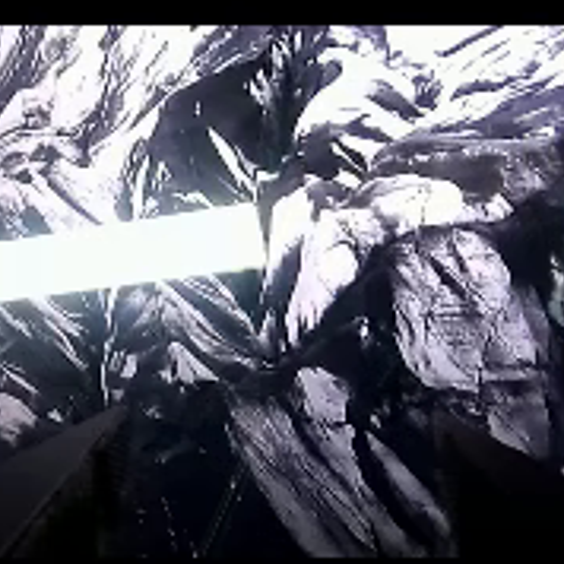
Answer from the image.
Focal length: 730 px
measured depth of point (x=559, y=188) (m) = 0.326
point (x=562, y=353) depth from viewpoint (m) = 0.346
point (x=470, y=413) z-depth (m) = 0.362
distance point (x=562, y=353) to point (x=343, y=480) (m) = 0.128
